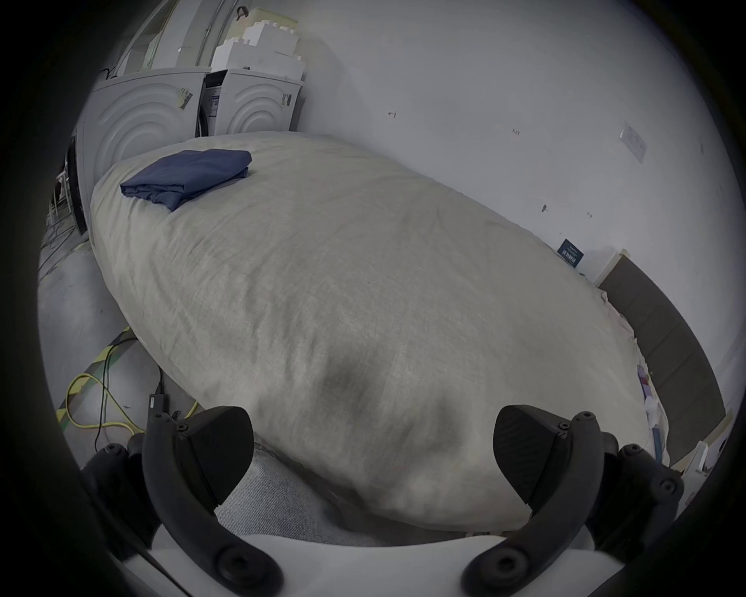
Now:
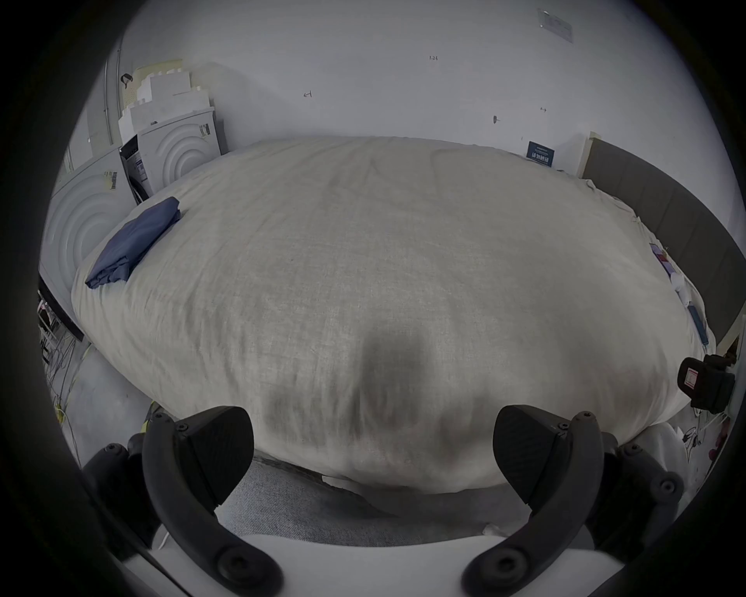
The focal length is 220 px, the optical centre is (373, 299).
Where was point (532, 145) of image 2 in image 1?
[566, 242]
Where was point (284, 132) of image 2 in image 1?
[355, 138]
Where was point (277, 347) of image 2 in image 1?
[348, 363]
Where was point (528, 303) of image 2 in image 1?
[535, 389]
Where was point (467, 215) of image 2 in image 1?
[507, 299]
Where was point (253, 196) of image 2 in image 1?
[328, 194]
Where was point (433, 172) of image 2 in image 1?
[485, 245]
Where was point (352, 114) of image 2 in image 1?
[423, 150]
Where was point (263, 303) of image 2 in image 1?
[338, 314]
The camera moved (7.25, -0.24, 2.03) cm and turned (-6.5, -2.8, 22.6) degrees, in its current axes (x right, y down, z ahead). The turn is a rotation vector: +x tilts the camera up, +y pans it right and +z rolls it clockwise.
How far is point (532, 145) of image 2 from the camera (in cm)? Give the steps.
In image 1: (566, 242)
Lens distortion: too large to triangulate
Depth by eye ≈ 78.8 cm
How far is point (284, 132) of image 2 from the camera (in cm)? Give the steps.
In image 1: (355, 138)
Lens distortion: too large to triangulate
Depth by eye ≈ 96.8 cm
